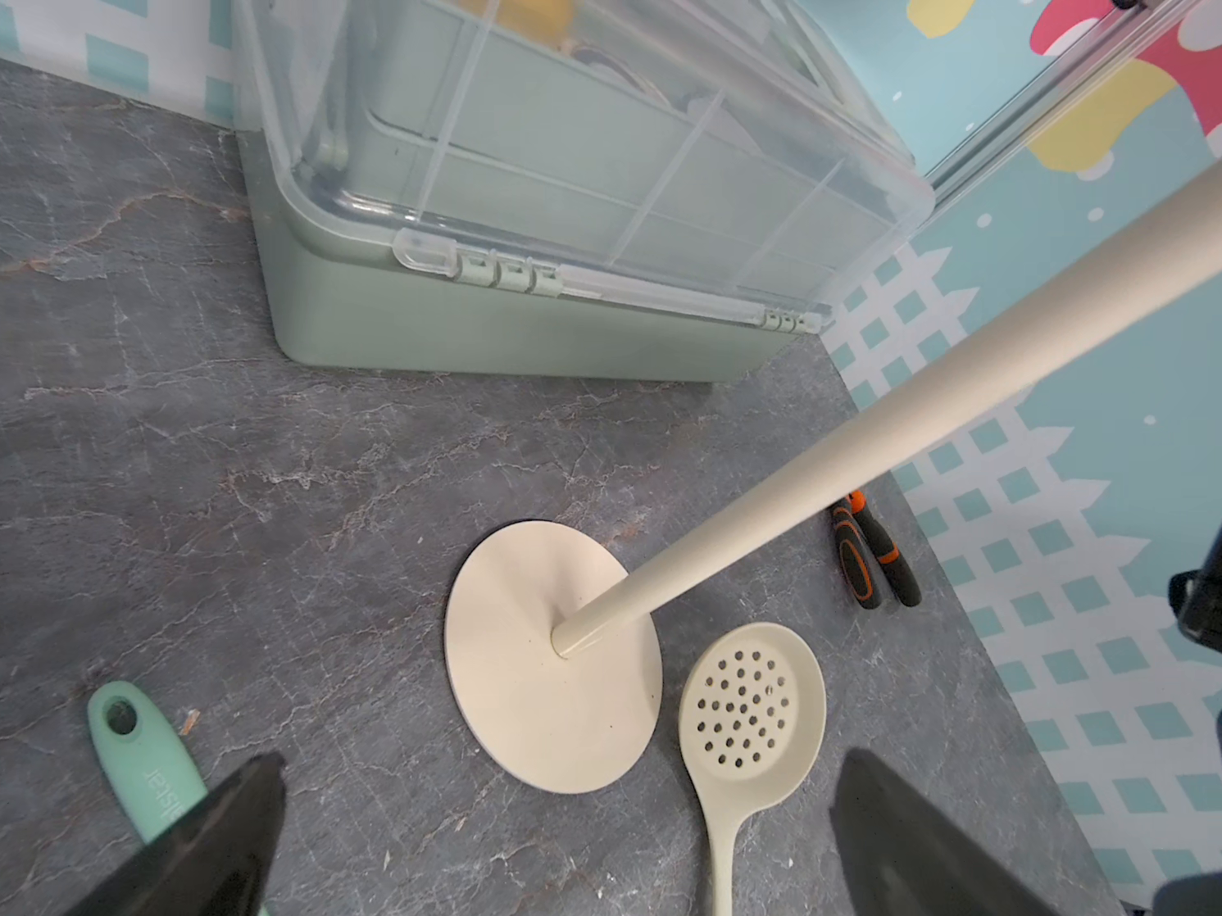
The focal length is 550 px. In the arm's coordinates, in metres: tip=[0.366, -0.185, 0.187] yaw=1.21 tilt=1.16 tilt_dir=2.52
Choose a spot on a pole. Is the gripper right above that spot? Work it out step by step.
Pole: at (1101, 298)
Where the gripper would land: (336, 849)
Offset right in the image ≈ 0.082 m
Offset up in the image ≈ 0.081 m
Image right, in the arm's axes = (cos(yaw), sin(yaw)) = (cos(1.21), sin(1.21)) = (0.353, 0.936)
Image up, in the arm's axes = (-sin(yaw), cos(yaw)) = (-0.936, 0.353)
Move = offset right * image right + offset up * image up = 0.082 * (0.353, 0.936) + 0.081 * (-0.936, 0.353) = (-0.047, 0.105) m
Target = tip + move = (0.366, -0.185) + (-0.047, 0.105) = (0.319, -0.080) m
Length of the move = sqrt((-0.047)^2 + 0.105^2) = 0.115 m
Lined up (within 0.02 m)? 0.115 >= 0.02, so no
